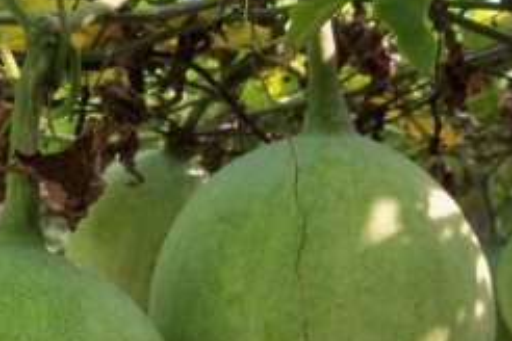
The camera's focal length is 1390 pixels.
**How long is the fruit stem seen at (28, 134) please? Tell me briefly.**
Probably 64 mm.

